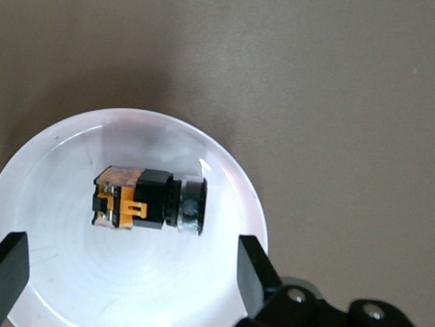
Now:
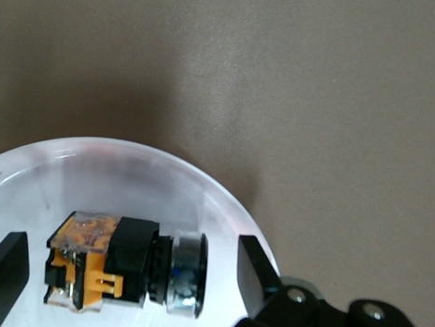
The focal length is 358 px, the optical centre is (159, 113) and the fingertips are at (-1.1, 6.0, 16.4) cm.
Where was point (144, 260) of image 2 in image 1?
[161, 194]
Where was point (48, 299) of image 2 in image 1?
[94, 222]
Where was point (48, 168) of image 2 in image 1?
[91, 134]
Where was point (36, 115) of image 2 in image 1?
[81, 95]
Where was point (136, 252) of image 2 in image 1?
[155, 187]
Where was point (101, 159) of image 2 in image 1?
[130, 126]
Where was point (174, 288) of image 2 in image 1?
[183, 212]
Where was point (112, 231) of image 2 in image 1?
[138, 176]
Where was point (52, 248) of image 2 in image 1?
[97, 184]
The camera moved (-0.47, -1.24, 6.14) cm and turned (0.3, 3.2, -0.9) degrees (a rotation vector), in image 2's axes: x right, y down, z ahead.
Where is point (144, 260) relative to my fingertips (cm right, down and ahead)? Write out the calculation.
Same point in image 1: (161, 194)
Lens distortion: small
With the camera's turn undone = (161, 194) rotated by (-0.3, -3.2, 0.9) degrees = (140, 196)
Parallax in y = 196 - 260 = -64 px
Pixels from centre = 196 - 113 = 83 px
Depth = (focal length · move down - pixels from centre · move ahead) / parallax = (358 · (-1.24) - 83 · 6.14) / (-64) = (-443.92 - 509.62) / (-64) = -953.54 / (-64) = 14.9 cm
Right of the camera = (x - centre x) · depth / focal length = (144 - 159) · 14.9 / 358 = -0.6 cm
Down from the camera = (y - centre y) · depth / focal length = (260 - 113) · 14.9 / 358 = 6.1 cm
From the fingertips = (right, down, depth) - fingertips = (-0.6, 6.1, 14.9) - (-1.1, 6.0, 16.4) = (0.5, 0.1, -1.5) cm
Between the fingers? yes
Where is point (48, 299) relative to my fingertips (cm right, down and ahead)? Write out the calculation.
Same point in image 1: (94, 222)
Lens distortion: small
With the camera's turn undone = (94, 222) rotated by (-0.3, -3.2, 0.9) degrees = (71, 224)
Parallax in y = 224 - 299 = -75 px
Pixels from centre = 224 - 113 = 111 px
Depth = (focal length · move down - pixels from centre · move ahead) / parallax = (358 · (-1.24) - 111 · 6.14) / (-75) = (-443.92 - 681.54) / (-75) = -1125.46 / (-75) = 15.0 cm
Right of the camera = (x - centre x) · depth / focal length = (48 - 159) · 15.0 / 358 = -4.7 cm
Down from the camera = (y - centre y) · depth / focal length = (299 - 113) · 15.0 / 358 = 7.8 cm
From the fingertips = (right, down, depth) - fingertips = (-4.7, 7.8, 15.0) - (-1.1, 6.0, 16.4) = (-3.6, 1.8, -1.4) cm
Between the fingers? maybe
